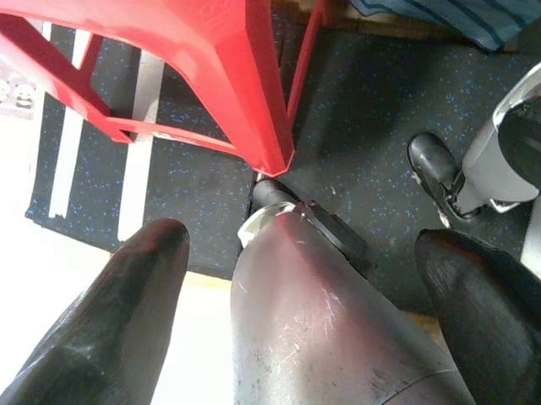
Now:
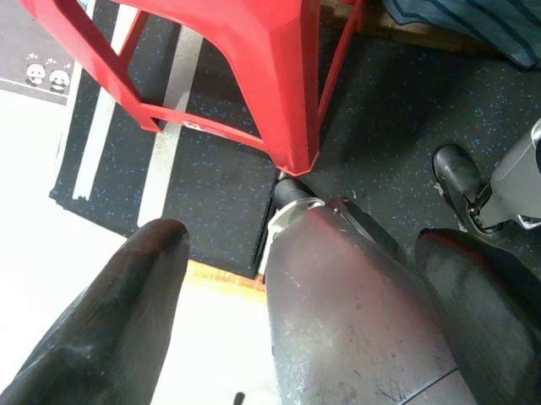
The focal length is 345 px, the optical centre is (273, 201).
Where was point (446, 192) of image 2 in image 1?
[424, 181]
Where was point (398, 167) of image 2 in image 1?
[374, 159]
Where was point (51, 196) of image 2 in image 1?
[27, 215]
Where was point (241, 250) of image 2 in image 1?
[225, 255]
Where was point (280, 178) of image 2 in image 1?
[258, 180]
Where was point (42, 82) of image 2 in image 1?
[7, 98]
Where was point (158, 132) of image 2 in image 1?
[130, 142]
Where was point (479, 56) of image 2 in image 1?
[446, 43]
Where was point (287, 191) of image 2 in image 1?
[266, 192]
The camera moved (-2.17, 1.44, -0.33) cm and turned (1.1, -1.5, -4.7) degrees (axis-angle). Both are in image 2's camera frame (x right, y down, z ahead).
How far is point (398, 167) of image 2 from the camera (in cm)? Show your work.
Same point in image 1: (374, 159)
Lens distortion: small
Without the rotation = (374, 159) rotated by (-1.1, 1.5, 4.7) degrees = (387, 174)
Disparity in x = 387 − 398 = -11 px
Pixels from centre = 387 − 273 = 114 px
Depth = (focal length × move right − pixels from centre × move ahead) / disparity = (345 × (-2.17) − 114 × (-0.33)) / (-11) = (-748.65 − (-37.62)) / (-11) = -711.03 / (-11) = 64.6 cm
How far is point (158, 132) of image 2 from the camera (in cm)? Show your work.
Same point in image 1: (130, 142)
Lens distortion: small
Without the rotation = (130, 142) rotated by (-1.1, 1.5, 4.7) degrees = (146, 138)
Disparity in x = 146 − 158 = -12 px
Pixels from centre = 146 − 273 = -127 px
Depth = (focal length × move right − pixels from centre × move ahead) / disparity = (345 × (-2.17) − (-127) × (-0.33)) / (-12) = (-748.65 − 41.91) / (-12) = -790.56 / (-12) = 65.9 cm
